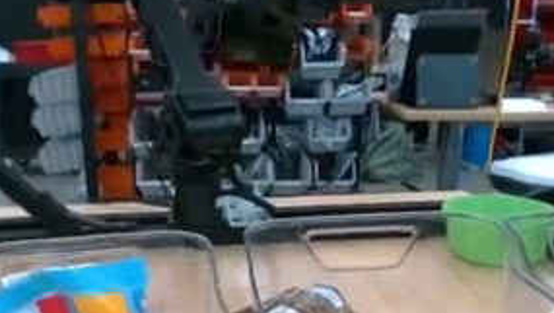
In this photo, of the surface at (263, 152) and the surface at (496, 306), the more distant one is the surface at (263, 152).
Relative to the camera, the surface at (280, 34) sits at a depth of 51cm.
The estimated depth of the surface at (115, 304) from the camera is 29cm.
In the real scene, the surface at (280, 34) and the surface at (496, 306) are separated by 29cm, point to point.
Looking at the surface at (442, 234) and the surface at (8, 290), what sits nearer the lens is the surface at (8, 290).
